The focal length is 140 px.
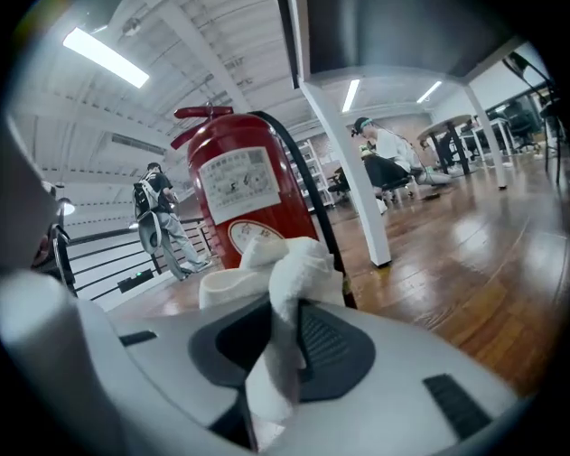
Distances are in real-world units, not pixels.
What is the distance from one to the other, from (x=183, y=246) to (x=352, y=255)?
71.89 inches

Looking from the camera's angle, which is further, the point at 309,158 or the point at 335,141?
the point at 309,158

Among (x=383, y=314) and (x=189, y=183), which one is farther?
(x=189, y=183)

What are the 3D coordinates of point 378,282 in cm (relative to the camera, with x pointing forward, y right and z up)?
(33.3, 27.2, -15.8)

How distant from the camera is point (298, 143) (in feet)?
12.612

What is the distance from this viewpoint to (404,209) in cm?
85.2

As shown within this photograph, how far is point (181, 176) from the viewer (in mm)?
3972

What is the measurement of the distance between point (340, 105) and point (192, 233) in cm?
544.0

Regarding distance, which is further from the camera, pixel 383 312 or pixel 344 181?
pixel 344 181

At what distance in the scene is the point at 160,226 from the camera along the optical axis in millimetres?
1297

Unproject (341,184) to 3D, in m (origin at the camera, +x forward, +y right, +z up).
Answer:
(2.780, 1.251, 0.954)

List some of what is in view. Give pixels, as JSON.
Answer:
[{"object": "cloth", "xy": [282, 295]}, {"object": "fire extinguisher", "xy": [237, 192]}]

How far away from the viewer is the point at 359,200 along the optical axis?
1.217 ft

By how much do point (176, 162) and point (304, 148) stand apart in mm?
3788

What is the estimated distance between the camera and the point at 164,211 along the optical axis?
4.265 feet

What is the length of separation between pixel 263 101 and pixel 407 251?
374.9 centimetres

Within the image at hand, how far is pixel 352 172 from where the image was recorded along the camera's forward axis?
35.8cm

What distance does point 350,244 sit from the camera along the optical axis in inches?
27.51
